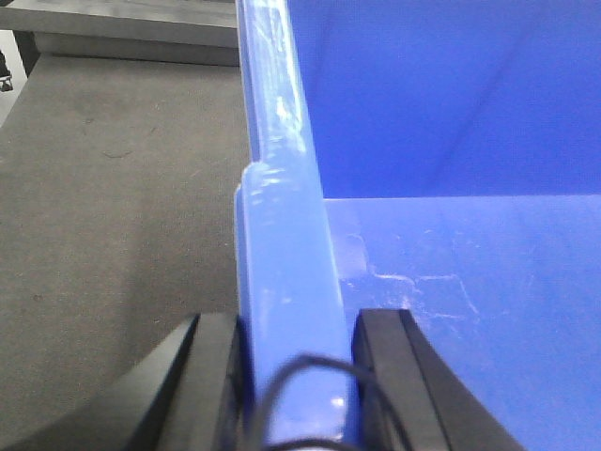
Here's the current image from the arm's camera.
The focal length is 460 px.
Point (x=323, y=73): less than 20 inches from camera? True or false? true
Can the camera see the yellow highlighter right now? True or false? false
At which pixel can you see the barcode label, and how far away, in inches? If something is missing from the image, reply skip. skip
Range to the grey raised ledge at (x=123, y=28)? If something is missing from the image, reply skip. approx. 31.3 inches
